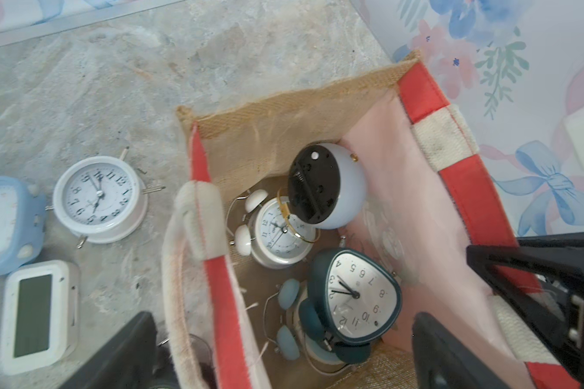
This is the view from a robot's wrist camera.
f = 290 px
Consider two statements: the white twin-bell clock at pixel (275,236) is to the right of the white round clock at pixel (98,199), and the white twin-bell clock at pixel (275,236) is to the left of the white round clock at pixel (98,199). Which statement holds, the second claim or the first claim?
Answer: the first claim
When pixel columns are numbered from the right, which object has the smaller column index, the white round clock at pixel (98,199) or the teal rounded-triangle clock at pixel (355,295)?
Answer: the teal rounded-triangle clock
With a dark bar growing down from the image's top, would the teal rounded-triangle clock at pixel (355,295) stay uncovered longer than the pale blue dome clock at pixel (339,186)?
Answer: yes
